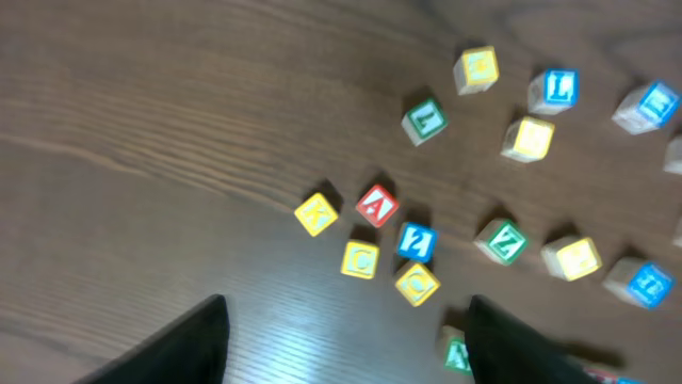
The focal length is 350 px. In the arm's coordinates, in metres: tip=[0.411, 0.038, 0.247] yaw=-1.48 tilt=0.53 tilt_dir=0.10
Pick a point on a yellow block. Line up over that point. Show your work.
Yellow block: pixel (360, 257)
Where the gripper would land: (344, 243)
Gap right in the image ≈ 0.015 m
Gap up in the image ≈ -0.010 m
Image right, in the arm's axes = (cos(yaw), sin(yaw)) = (cos(-1.48), sin(-1.48)) = (0.091, -0.996)
Image up, in the arm's axes = (-sin(yaw), cos(yaw)) = (0.996, 0.091)
Move = gap right × image right + gap up × image up = 0.015 × (0.091, -0.996) + (-0.010) × (0.996, 0.091) = (-0.009, -0.016) m
Target = tip + move = (0.411, 0.038) + (-0.009, -0.016) = (0.402, 0.022) m
Length of the move = √((-0.009)² + (-0.016)²) = 0.018 m
Lined up before the move (within 0.02 m)? 0.018 < 0.02, so yes
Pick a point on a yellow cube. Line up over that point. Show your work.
Yellow cube: pixel (315, 213)
Where the gripper would land: (344, 243)
Gap right in the image ≈ -0.026 m
Gap up in the image ≈ 0.030 m
Image right, in the arm's axes = (cos(yaw), sin(yaw)) = (cos(-1.48), sin(-1.48)) = (0.091, -0.996)
Image up, in the arm's axes = (-sin(yaw), cos(yaw)) = (0.996, 0.091)
Move = gap right × image right + gap up × image up = -0.026 × (0.091, -0.996) + 0.030 × (0.996, 0.091) = (0.028, 0.029) m
Target = tip + move = (0.411, 0.038) + (0.028, 0.029) = (0.439, 0.067) m
Length of the move = √(0.028² + 0.029²) = 0.040 m
Lined up before the move (within 0.02 m)? 0.040 ≥ 0.02, so no
